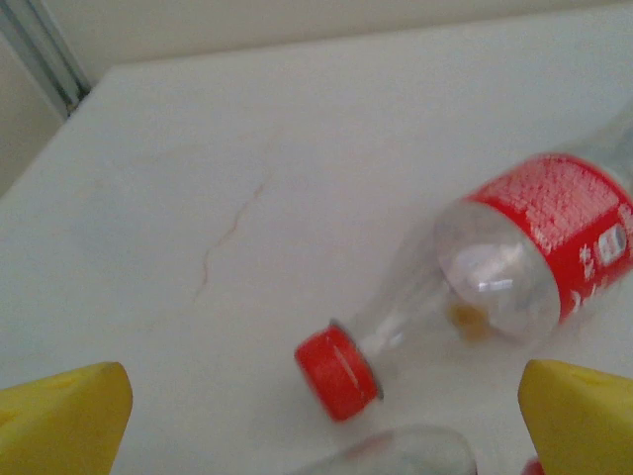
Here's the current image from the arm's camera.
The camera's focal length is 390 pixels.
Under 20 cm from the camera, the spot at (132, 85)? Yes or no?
No

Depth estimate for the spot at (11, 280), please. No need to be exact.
23 cm, roughly.

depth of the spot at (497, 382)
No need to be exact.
Maybe 16 cm.

